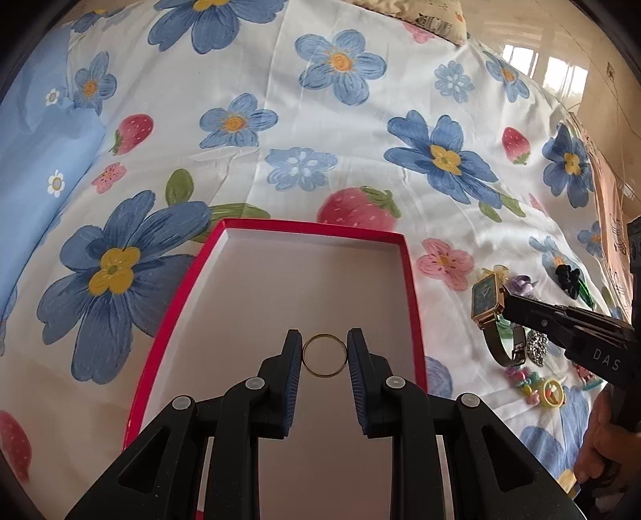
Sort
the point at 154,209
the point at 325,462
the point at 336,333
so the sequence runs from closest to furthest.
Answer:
the point at 325,462 < the point at 336,333 < the point at 154,209

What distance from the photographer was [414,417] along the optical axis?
6.1cm

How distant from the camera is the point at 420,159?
1.413 feet

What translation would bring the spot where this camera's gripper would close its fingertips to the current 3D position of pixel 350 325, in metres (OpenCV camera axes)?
(0.024, 0.012, 0.088)

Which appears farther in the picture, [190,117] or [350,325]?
[190,117]

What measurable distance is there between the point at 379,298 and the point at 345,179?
212mm

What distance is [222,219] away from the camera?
0.883 ft

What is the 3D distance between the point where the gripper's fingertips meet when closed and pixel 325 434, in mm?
87

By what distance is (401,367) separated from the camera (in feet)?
0.63

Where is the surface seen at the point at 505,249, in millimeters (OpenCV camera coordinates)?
(280, -38, 306)

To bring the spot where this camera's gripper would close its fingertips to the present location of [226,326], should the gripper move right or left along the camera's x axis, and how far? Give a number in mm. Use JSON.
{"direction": "left", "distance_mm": 88}

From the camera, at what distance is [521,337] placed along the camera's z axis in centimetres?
13.6

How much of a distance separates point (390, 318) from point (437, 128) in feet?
1.51

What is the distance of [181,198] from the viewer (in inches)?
12.03

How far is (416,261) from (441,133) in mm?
374

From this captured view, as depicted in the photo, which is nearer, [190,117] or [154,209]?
[154,209]

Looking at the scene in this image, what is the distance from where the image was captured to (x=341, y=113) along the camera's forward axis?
0.40 meters

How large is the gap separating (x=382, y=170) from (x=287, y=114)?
207 mm

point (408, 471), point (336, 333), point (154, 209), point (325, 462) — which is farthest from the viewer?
point (154, 209)

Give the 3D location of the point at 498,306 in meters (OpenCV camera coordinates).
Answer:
(0.105, 0.020, 0.122)

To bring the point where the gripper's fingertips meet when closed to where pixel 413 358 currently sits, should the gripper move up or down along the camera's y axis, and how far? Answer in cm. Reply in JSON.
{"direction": "down", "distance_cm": 3.5}

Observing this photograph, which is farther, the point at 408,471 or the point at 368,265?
the point at 368,265

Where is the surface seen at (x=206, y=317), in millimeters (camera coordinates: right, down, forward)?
(-111, 41, 214)

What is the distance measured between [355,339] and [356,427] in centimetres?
9.8

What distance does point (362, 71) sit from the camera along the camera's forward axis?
1.154 ft

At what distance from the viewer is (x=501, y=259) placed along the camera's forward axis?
0.29 meters

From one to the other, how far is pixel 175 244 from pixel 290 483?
0.891 ft
